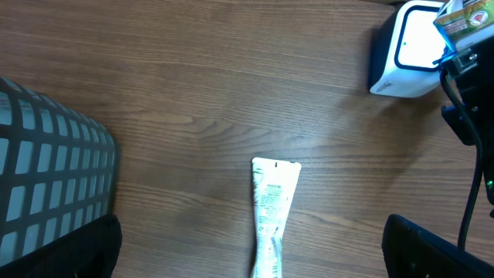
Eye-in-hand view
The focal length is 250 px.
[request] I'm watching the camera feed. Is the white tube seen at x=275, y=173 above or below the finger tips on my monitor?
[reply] above
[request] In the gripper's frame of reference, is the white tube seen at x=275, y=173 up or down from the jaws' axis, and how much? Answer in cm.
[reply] 14.7 cm down
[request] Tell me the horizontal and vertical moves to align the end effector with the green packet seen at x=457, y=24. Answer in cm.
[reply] 20.7 cm to the right, then 6.7 cm up
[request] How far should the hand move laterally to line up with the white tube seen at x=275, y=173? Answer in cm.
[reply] 4.2 cm to the right
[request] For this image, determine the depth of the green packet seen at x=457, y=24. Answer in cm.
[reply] 24.5 cm
